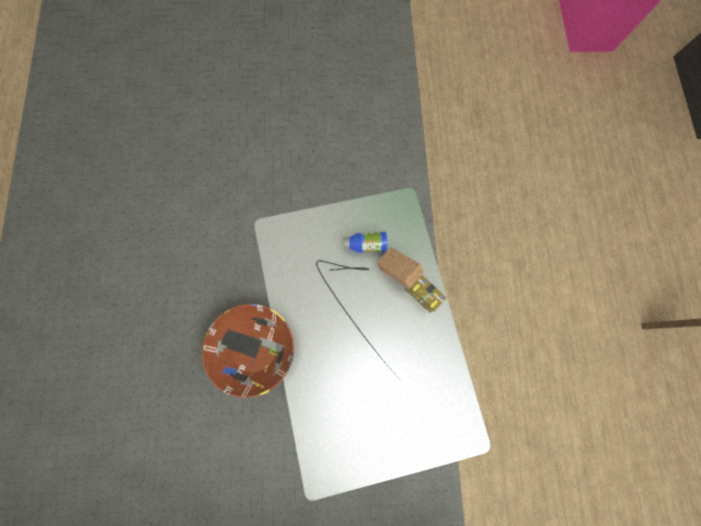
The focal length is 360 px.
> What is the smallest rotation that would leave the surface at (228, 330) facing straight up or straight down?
48 degrees
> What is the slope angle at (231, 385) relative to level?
53 degrees
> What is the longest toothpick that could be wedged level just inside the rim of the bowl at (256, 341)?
19.5 centimeters
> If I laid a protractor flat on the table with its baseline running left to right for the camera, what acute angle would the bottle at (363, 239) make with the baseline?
4 degrees
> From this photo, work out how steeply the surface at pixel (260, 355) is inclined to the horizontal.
0 degrees
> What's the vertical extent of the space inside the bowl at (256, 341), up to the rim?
5.6 centimeters
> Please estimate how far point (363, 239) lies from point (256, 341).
35.1 centimeters
